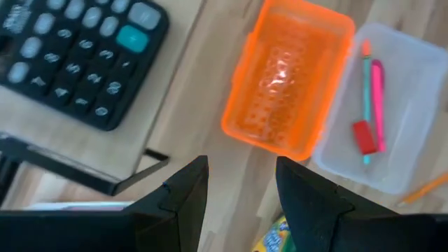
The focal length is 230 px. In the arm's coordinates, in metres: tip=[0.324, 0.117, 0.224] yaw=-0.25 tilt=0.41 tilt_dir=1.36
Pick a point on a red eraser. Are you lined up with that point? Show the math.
Red eraser: pixel (364, 136)
Going straight down, the gripper lands at: (235, 150)
Error right in the picture ≈ 0.192 m
Error up in the picture ≈ 0.020 m
Picture right, in the arm's axes = (cos(yaw), sin(yaw)) = (cos(-0.25), sin(-0.25)) = (0.969, -0.247)
Picture up, in the arm's axes = (-sin(yaw), cos(yaw)) = (0.247, 0.969)
Move = error right × picture right + error up × picture up = 0.192 × (0.969, -0.247) + 0.020 × (0.247, 0.969) = (0.191, -0.028) m
Target = tip + move = (0.324, 0.117) + (0.191, -0.028) = (0.515, 0.089) m
Distance to move = √(0.191² + (-0.028)²) = 0.193 m
Lined up (within 0.02 m)? 0.193 ≥ 0.02, so no
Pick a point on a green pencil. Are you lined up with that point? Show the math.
Green pencil: pixel (365, 83)
Going straight down, the gripper lands at: (235, 150)
Error right in the picture ≈ 0.200 m
Error up in the picture ≈ 0.102 m
Picture right, in the arm's axes = (cos(yaw), sin(yaw)) = (cos(-0.25), sin(-0.25)) = (0.969, -0.247)
Picture up, in the arm's axes = (-sin(yaw), cos(yaw)) = (0.247, 0.969)
Move = error right × picture right + error up × picture up = 0.200 × (0.969, -0.247) + 0.102 × (0.247, 0.969) = (0.219, 0.049) m
Target = tip + move = (0.324, 0.117) + (0.219, 0.049) = (0.543, 0.166) m
Distance to move = √(0.219² + 0.049²) = 0.224 m
Lined up (within 0.02 m)? 0.224 ≥ 0.02, so no
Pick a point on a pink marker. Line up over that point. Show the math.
Pink marker: pixel (379, 98)
Going straight down, the gripper lands at: (235, 150)
Error right in the picture ≈ 0.215 m
Error up in the picture ≈ 0.077 m
Picture right, in the arm's axes = (cos(yaw), sin(yaw)) = (cos(-0.25), sin(-0.25)) = (0.969, -0.247)
Picture up, in the arm's axes = (-sin(yaw), cos(yaw)) = (0.247, 0.969)
Move = error right × picture right + error up × picture up = 0.215 × (0.969, -0.247) + 0.077 × (0.247, 0.969) = (0.227, 0.022) m
Target = tip + move = (0.324, 0.117) + (0.227, 0.022) = (0.551, 0.139) m
Distance to move = √(0.227² + 0.022²) = 0.228 m
Lined up already (within 0.02 m)? 0.228 ≥ 0.02, so no
